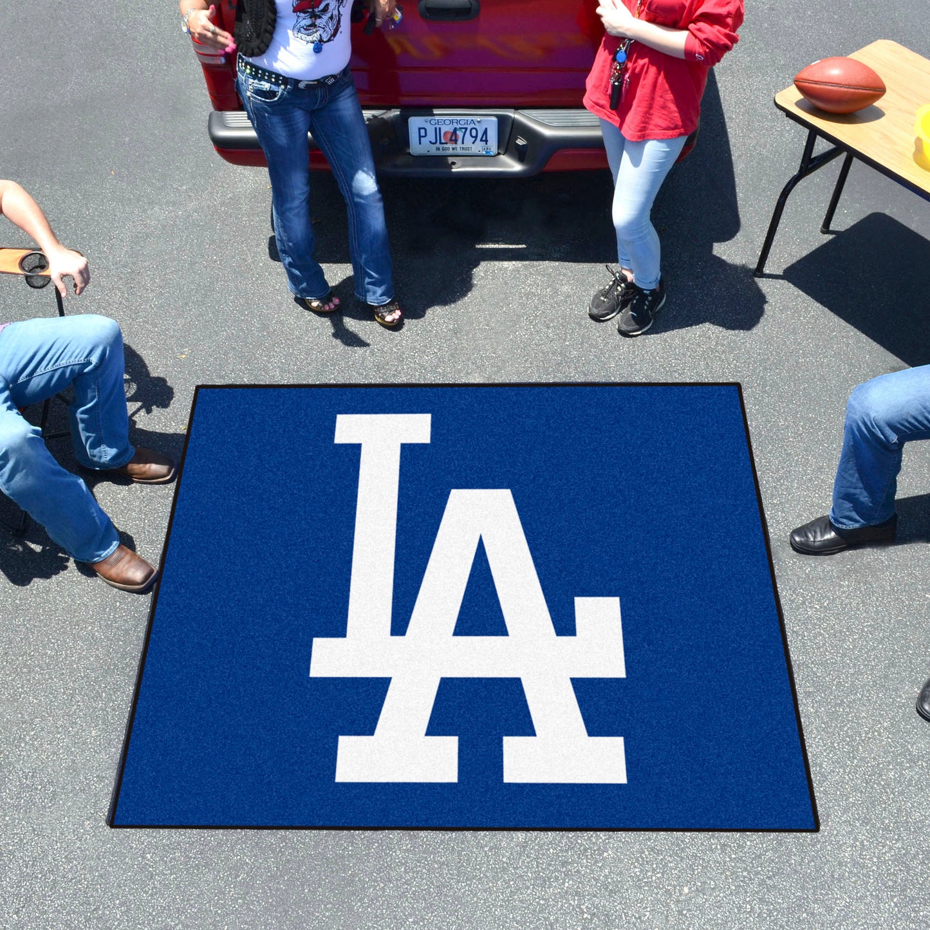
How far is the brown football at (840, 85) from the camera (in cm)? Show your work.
Edges: (794, 84), (885, 85)
Real size ≈ 32.3 cm
Size in the image = sqrt((885 - 794)^2 + (85 - 84)^2) = 91 px
Focal length ≈ 940 px
Depth = focal length * real size / size in the image = 940 * 32.3 / 91 = 333.6 cm
